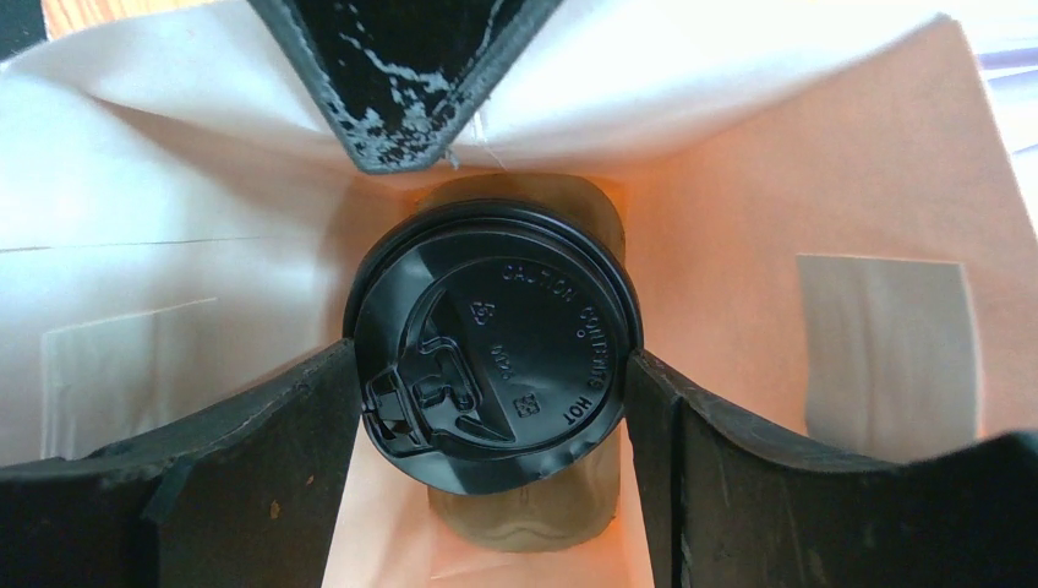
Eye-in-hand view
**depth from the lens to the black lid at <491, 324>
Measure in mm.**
138 millimeters

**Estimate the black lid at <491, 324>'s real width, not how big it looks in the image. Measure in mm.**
75 millimeters

